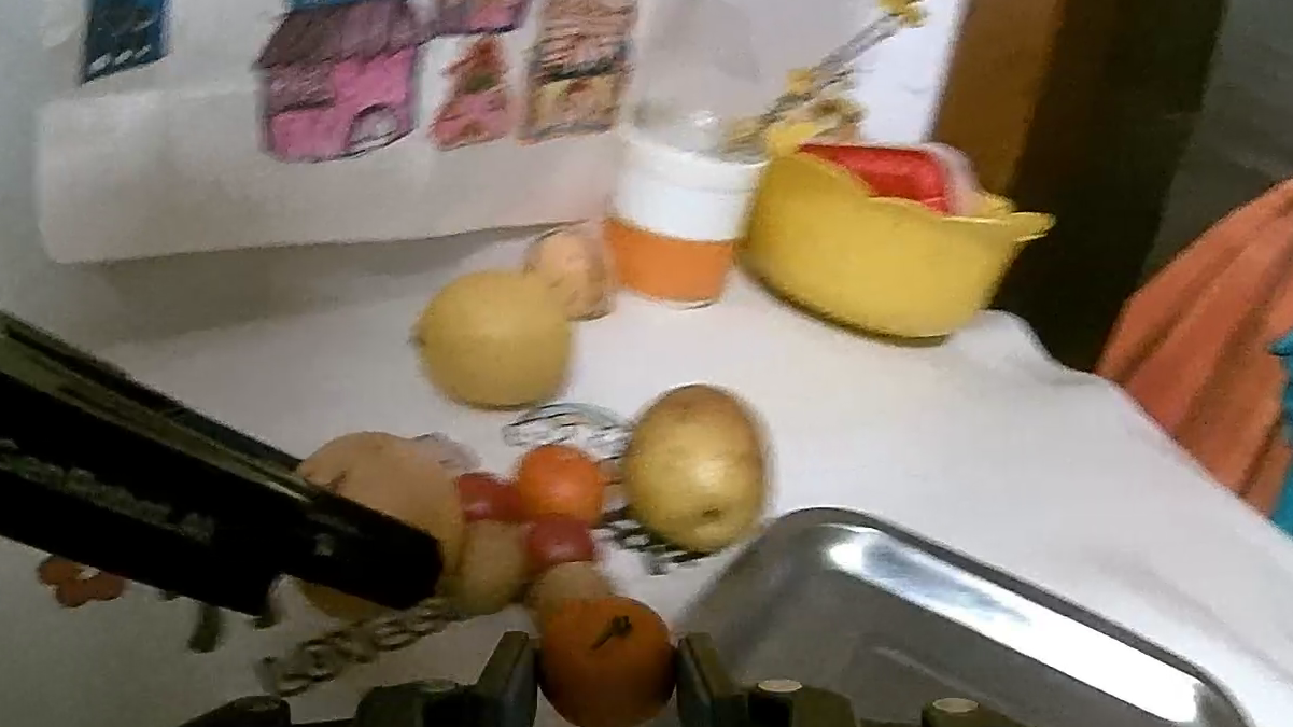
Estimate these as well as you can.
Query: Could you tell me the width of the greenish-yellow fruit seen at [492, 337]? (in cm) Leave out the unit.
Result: 6.0
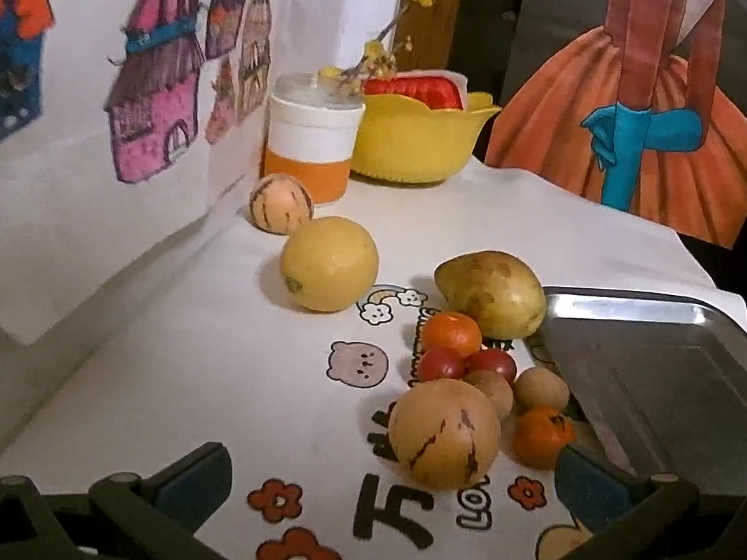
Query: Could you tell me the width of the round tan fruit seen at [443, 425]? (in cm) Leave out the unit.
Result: 4.3
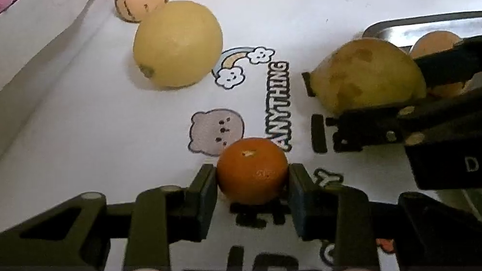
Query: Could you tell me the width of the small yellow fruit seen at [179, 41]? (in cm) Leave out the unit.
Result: 5.8
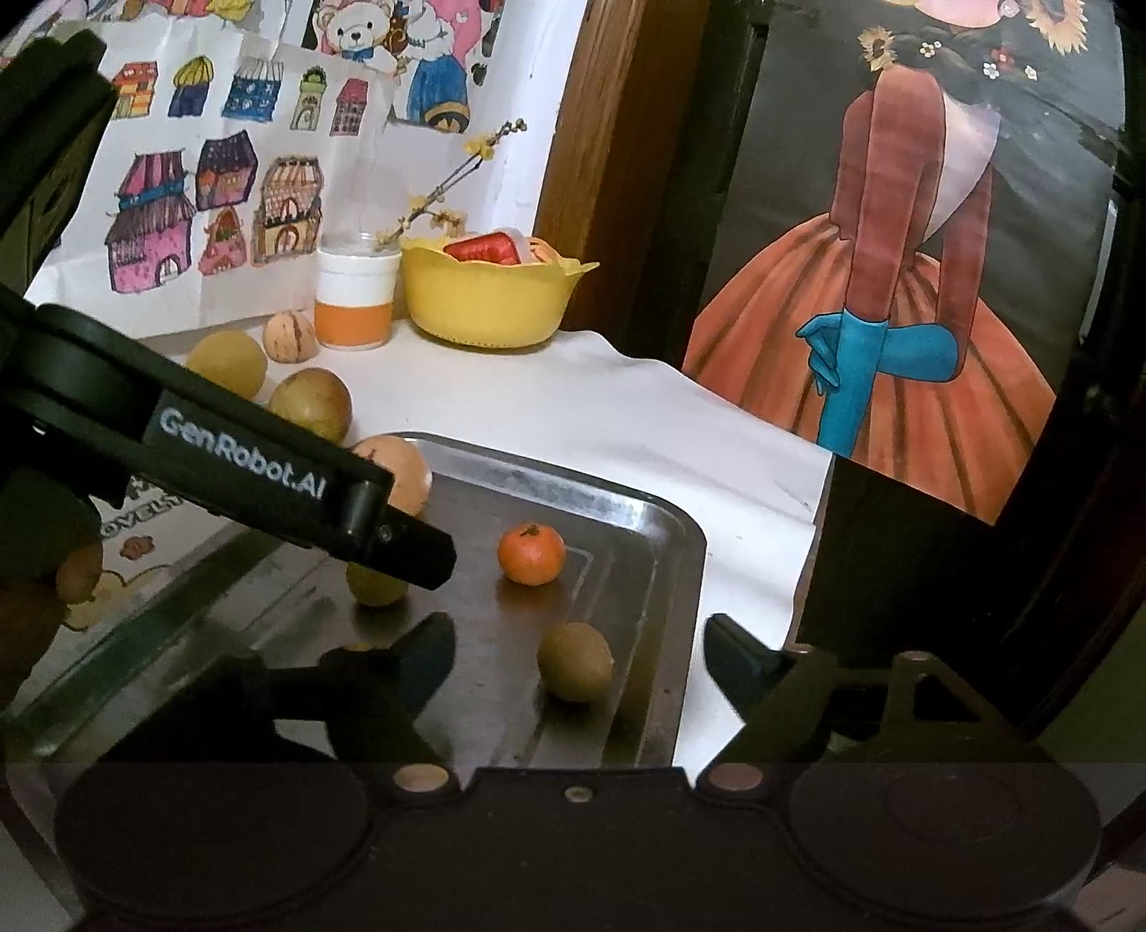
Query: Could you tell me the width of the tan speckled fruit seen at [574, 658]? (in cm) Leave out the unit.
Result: 2.6
